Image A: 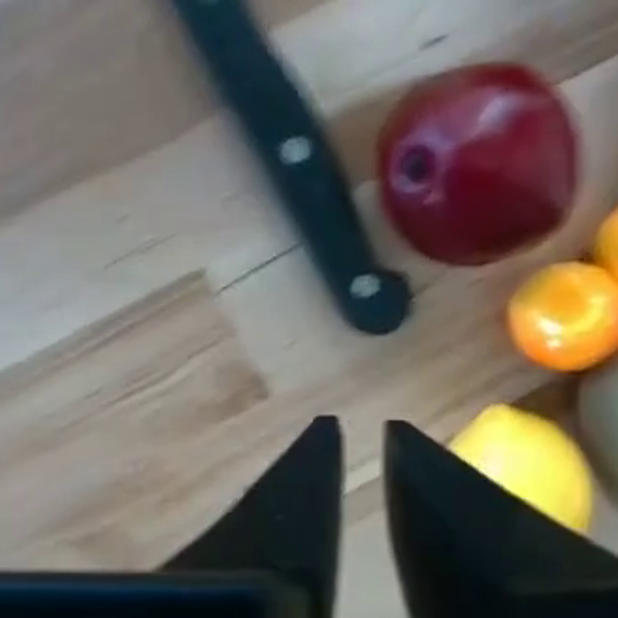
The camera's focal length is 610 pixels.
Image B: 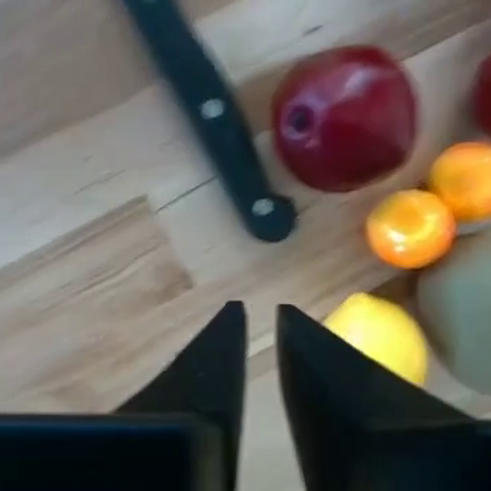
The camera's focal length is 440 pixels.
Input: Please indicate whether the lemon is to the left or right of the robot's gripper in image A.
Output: right
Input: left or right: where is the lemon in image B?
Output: right
